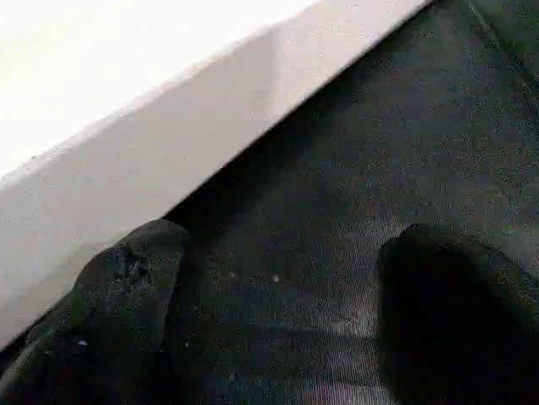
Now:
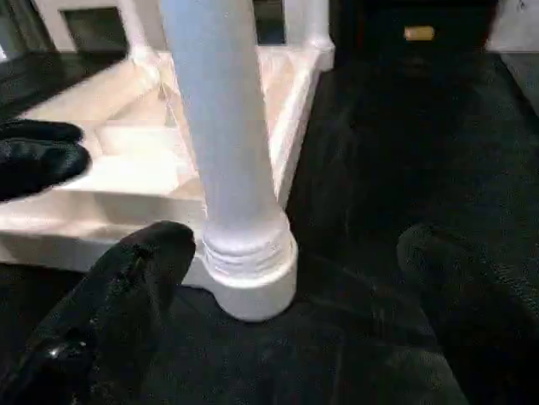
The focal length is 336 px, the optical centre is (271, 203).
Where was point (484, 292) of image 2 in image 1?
on the gripper
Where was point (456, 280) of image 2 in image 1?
on the gripper
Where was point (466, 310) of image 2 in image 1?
on the gripper
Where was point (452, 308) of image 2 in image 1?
on the gripper
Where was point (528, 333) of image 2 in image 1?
on the gripper
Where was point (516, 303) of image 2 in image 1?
on the gripper
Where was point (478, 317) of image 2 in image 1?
on the gripper
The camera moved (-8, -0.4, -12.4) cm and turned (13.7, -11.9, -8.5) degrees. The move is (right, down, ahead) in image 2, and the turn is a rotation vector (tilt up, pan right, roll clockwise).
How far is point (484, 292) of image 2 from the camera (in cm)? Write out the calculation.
Same point in image 1: it moves with the camera, so can't triangulate
Depth ≈ 6.5 cm
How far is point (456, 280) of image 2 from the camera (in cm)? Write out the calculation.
Same point in image 1: it moves with the camera, so can't triangulate
Depth ≈ 7.2 cm
